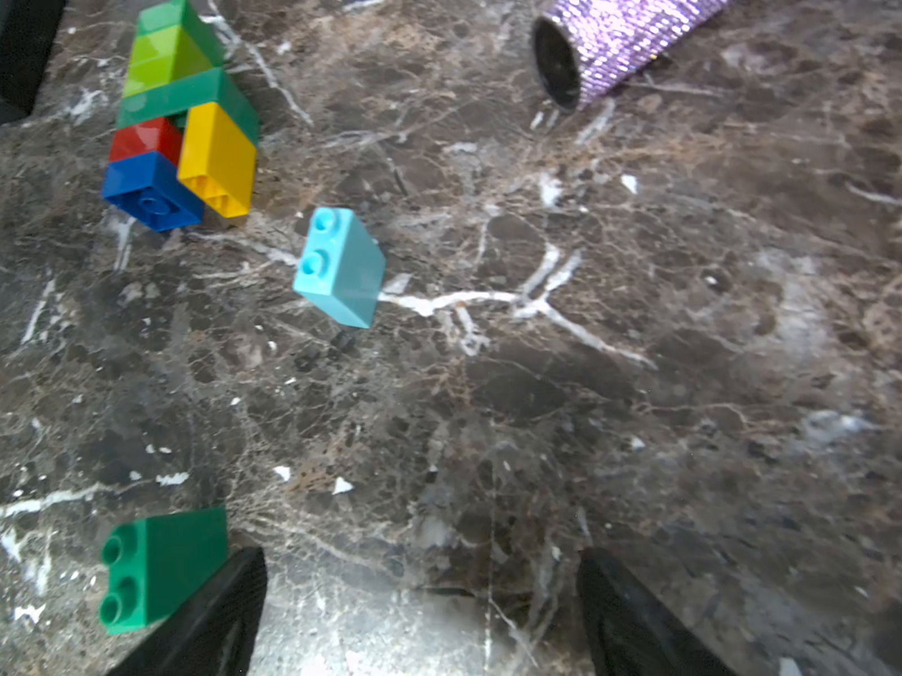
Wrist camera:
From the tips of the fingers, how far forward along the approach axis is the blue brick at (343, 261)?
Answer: 7.4 cm
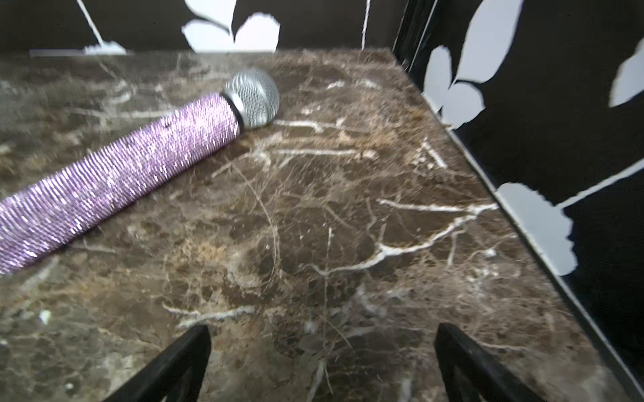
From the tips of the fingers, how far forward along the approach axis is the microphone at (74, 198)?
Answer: 7.5 cm
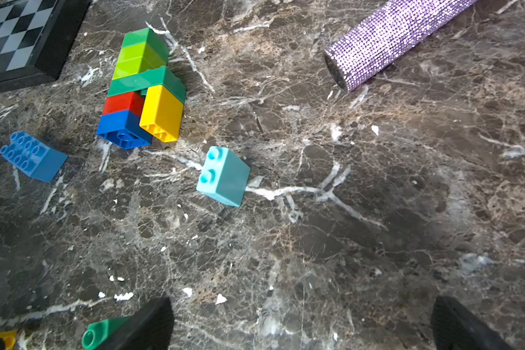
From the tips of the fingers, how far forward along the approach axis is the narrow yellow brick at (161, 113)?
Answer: 16.5 cm
